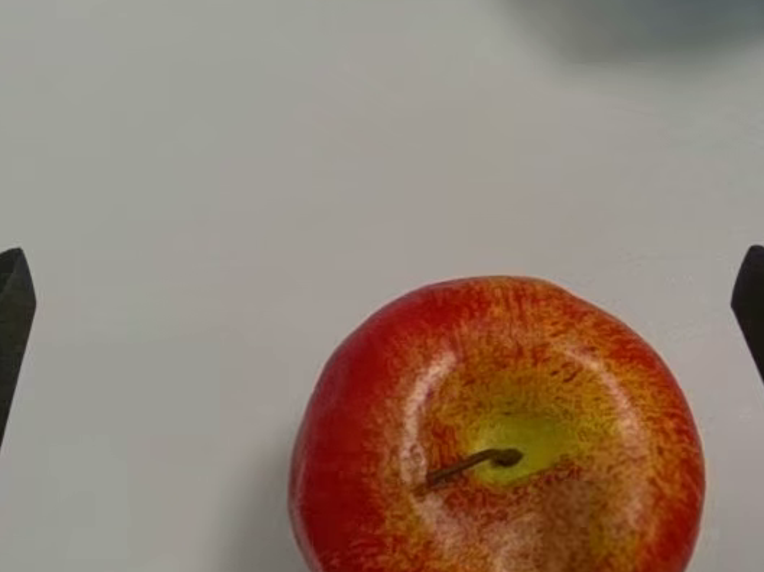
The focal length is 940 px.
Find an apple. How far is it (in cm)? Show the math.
Position in the image: (494, 449)
Opposite edges: (291, 478), (702, 478)
Size in pixels = 702 − 291 = 411 px
Actual size ≈ 7.4 cm
Distance from the camera = focal length × actual size / size in pixels = 940 × 7.4 / 411 = 16.9 cm
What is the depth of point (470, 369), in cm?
16.9
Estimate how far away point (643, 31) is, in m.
0.267
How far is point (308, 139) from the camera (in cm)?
26.8
